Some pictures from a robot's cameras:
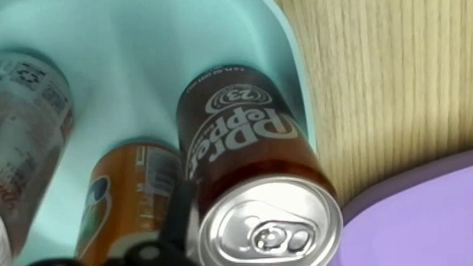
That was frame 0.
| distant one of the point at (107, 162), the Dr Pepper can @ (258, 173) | the point at (107, 162) |
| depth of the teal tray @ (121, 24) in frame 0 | 260 mm |
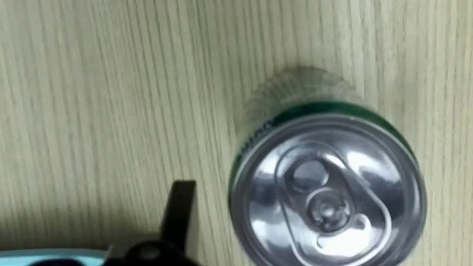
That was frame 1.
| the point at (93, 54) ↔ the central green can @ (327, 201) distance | 150 mm |
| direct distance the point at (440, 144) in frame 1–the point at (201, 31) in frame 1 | 129 mm |
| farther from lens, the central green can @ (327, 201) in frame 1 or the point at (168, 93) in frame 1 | the point at (168, 93) in frame 1 |
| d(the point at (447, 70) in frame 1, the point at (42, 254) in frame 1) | 215 mm |
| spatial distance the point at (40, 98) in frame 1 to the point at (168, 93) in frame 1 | 63 mm |
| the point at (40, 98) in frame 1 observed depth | 257 mm |
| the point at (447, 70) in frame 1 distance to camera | 248 mm |
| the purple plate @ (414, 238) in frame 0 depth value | 350 mm |
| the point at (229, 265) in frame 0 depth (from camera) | 199 mm |
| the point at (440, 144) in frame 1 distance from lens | 256 mm |
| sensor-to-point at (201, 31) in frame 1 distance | 248 mm |
